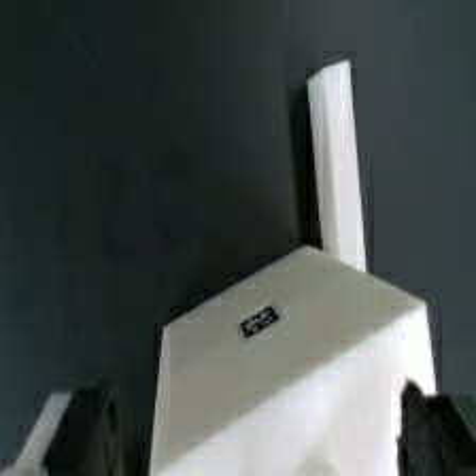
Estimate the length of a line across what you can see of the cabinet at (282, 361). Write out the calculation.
Physical size ≈ 14.3 cm
Edges: (160, 361), (432, 361)
Apparent size = 432 - 160 = 272 px
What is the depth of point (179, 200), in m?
0.255
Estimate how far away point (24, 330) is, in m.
0.239
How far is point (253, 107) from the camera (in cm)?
26.2
